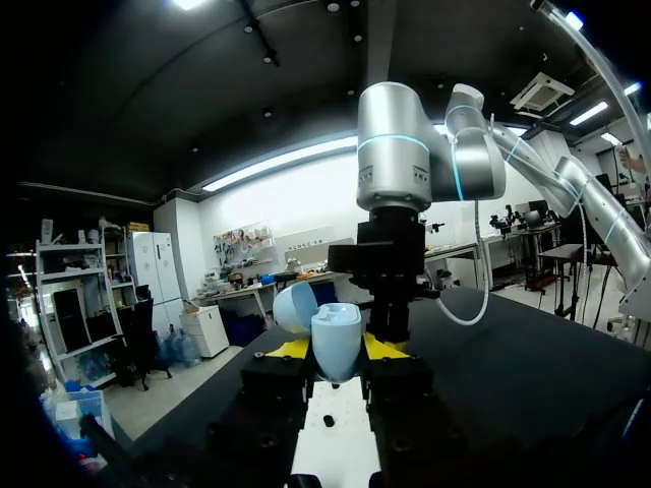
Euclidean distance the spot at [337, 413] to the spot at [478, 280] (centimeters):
253.6
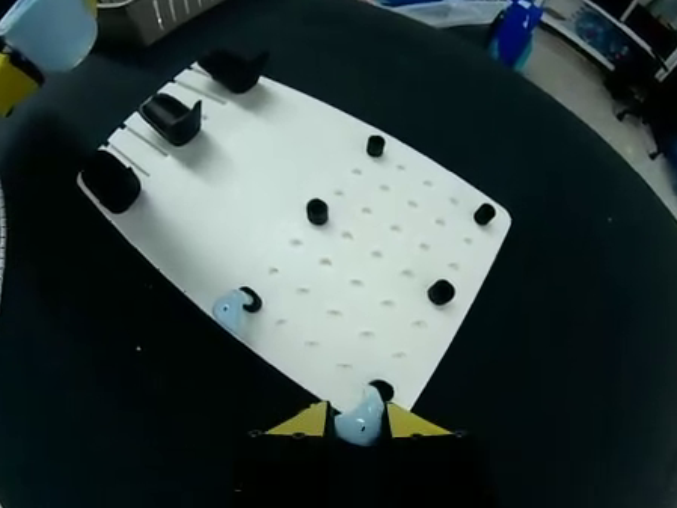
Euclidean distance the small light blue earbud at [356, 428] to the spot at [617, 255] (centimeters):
25.3
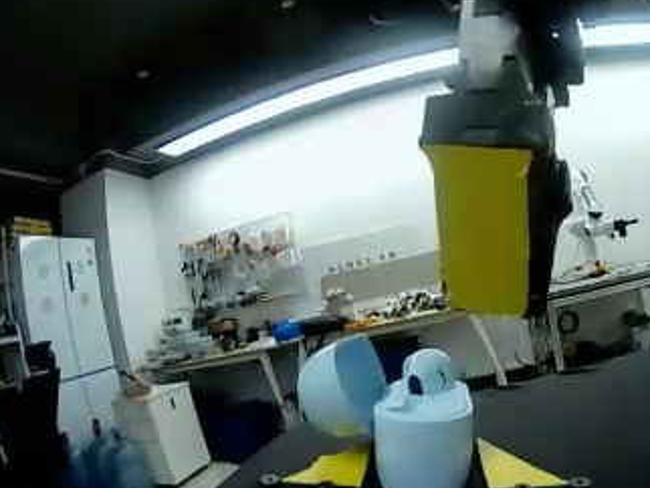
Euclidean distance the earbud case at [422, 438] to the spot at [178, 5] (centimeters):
353.7
